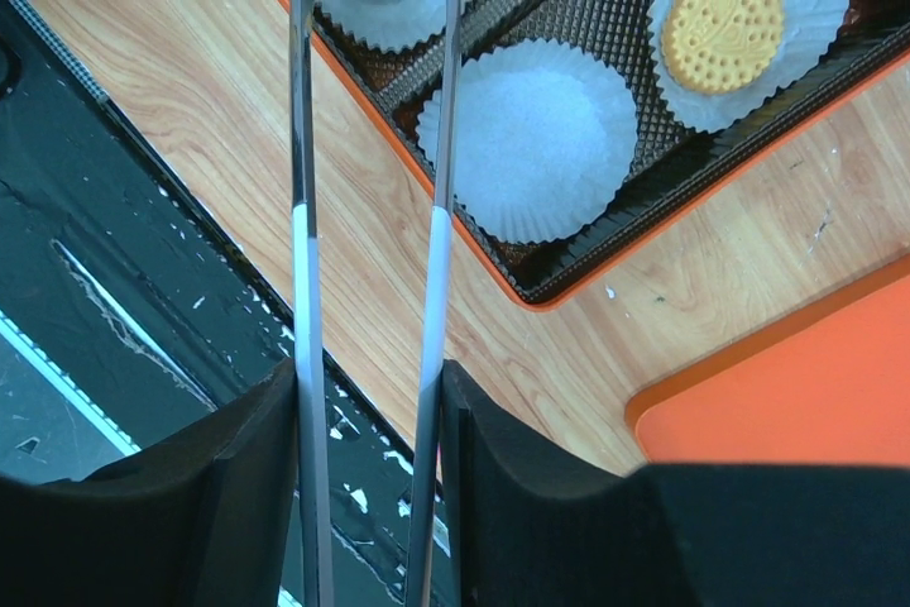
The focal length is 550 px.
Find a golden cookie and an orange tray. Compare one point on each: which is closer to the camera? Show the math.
Golden cookie: pixel (719, 32), depth: about 22.8 cm
Orange tray: pixel (813, 395), depth: about 28.7 cm
Comparison: 22.8 < 28.7
Closer: golden cookie
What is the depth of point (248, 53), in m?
0.26
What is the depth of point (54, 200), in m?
0.28
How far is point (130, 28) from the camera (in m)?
0.26
